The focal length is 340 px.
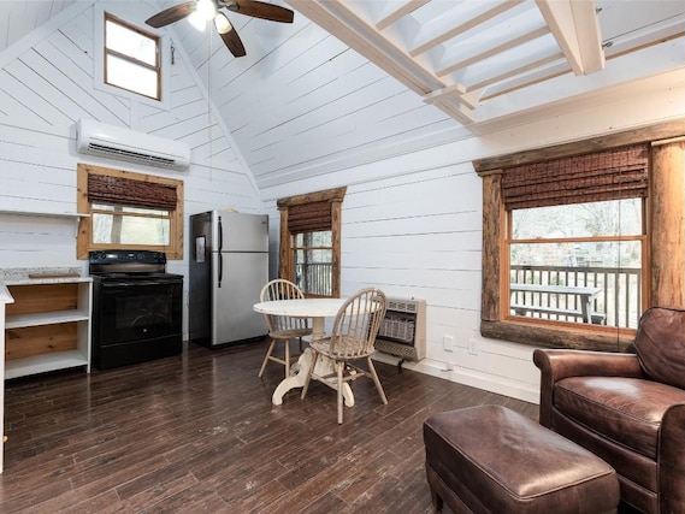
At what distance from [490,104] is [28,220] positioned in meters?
4.49

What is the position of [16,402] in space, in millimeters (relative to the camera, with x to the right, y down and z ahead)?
(-2509, 1121, 2663)

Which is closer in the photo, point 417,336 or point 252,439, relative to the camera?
point 252,439

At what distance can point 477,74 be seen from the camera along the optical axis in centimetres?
227

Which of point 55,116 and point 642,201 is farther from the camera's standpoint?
point 55,116

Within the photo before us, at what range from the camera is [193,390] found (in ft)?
9.56

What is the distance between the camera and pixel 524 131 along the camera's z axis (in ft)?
9.00

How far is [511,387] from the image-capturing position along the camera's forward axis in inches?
110

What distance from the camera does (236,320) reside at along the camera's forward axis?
4.33 meters

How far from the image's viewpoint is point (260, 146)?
4655mm

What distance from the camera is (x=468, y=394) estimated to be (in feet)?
9.32

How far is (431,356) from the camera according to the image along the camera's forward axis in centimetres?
331

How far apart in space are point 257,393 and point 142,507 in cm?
130

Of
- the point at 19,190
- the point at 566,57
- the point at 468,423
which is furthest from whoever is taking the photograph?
the point at 19,190

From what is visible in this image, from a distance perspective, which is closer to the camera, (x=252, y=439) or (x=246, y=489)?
(x=246, y=489)

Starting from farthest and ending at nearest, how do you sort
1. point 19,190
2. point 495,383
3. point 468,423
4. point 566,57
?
point 19,190 → point 495,383 → point 566,57 → point 468,423

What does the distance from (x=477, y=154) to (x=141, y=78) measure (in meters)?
4.10

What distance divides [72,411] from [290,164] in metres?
3.39

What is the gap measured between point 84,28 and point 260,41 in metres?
2.08

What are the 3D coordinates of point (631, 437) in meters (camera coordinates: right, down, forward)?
(1.23, 0.77, 1.44)

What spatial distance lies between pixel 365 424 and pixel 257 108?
3.67m

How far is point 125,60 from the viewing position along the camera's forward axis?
4159 mm

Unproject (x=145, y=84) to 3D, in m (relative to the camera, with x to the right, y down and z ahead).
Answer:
(-2.45, -2.14, 4.29)
